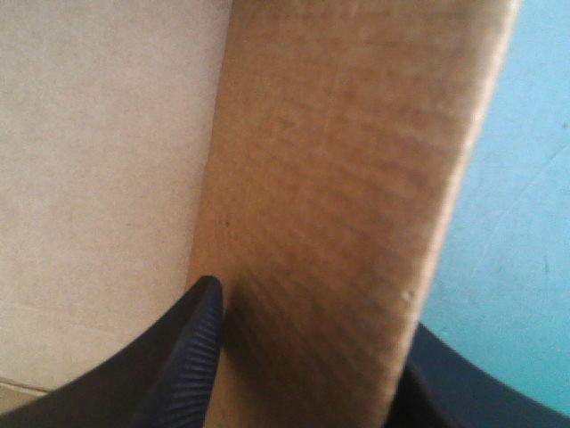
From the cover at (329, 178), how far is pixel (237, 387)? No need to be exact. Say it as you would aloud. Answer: seven centimetres
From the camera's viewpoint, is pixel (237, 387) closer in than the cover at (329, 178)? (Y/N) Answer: N
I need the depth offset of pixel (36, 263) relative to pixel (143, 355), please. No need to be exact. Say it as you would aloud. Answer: ten centimetres
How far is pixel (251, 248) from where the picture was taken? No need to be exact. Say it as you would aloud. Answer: twelve centimetres
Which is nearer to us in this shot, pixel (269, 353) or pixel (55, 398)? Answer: pixel (55, 398)
